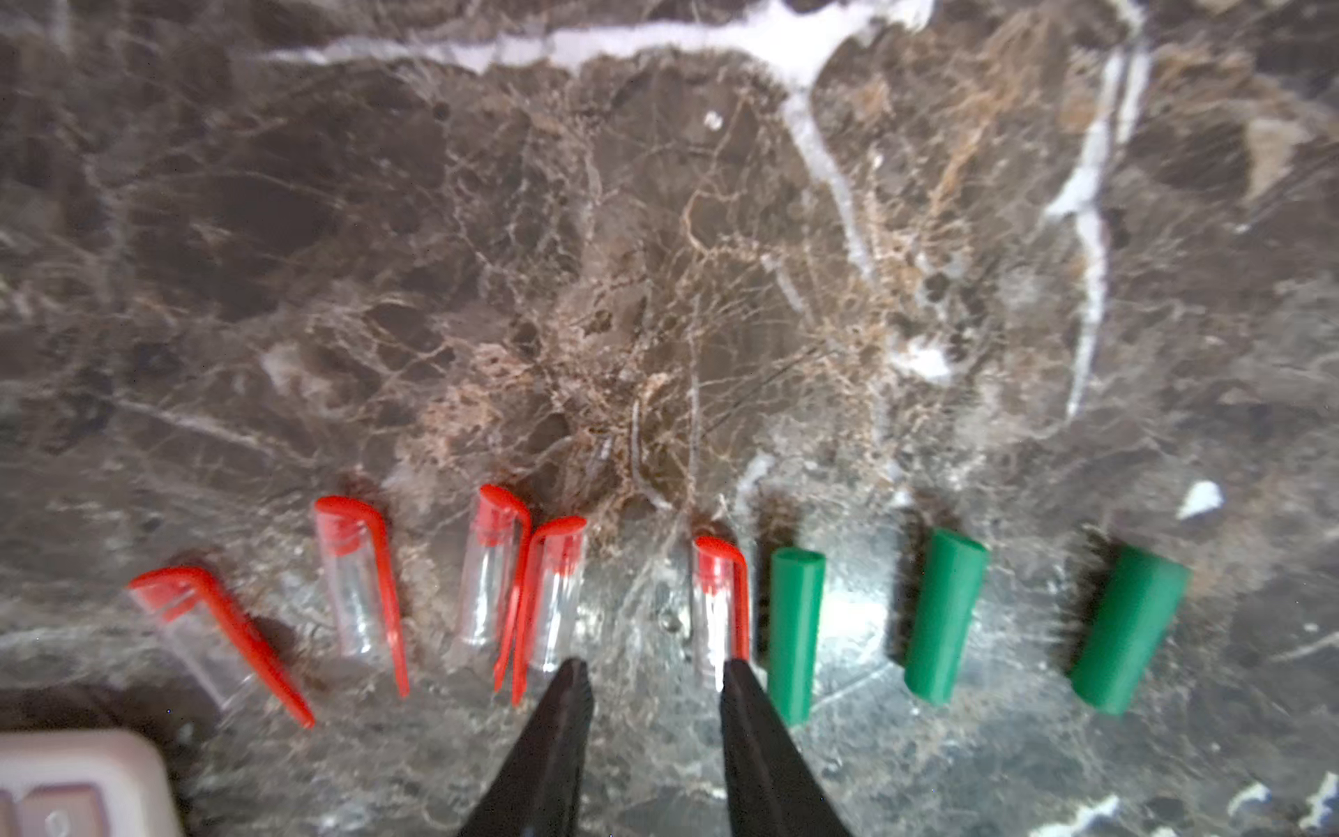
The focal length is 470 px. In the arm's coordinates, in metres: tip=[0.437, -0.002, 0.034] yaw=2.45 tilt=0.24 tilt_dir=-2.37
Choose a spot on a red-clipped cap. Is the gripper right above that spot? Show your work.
Red-clipped cap: at (713, 602)
Where the gripper would land: (644, 604)
Gap right in the image ≈ 0.017 m
Gap up in the image ≈ 0.001 m
Image right, in the arm's axes = (cos(yaw), sin(yaw)) = (cos(2.45), sin(2.45)) = (-0.770, 0.638)
Image up, in the arm's axes = (-sin(yaw), cos(yaw)) = (-0.638, -0.770)
Move = gap right × image right + gap up × image up = 0.017 × (-0.770, 0.638) + 0.001 × (-0.638, -0.770) = (-0.014, 0.010) m
New position = tip + move = (0.437, -0.002) + (-0.014, 0.010) = (0.423, 0.008) m
Length of the move = √((-0.014)² + 0.010²) = 0.017 m
Lined up (within 0.02 m)? 0.017 < 0.02, so yes
